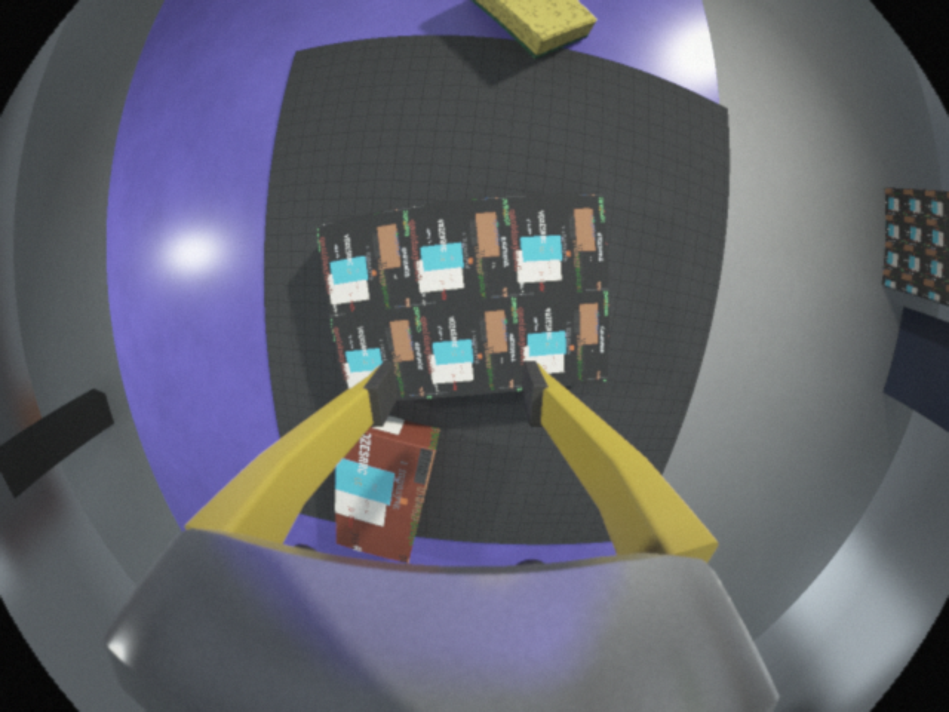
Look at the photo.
### How far must the end effector move forward until its tips are level with the box at pixel (384, 488)? In cm, please. Just the number.
5.3

### How far do the arm's fingertips sit from the book at pixel (470, 292)? In cm, please. Just the number.
6.7

### What left/right and up/down correction puts the sponge at pixel (540, 22) dead ahead of the jaws? In cm, please.
right by 5.4, up by 23.9

### Current distance from fingertips to the surface at (192, 335)? In cm, please. Just the number.
29.6

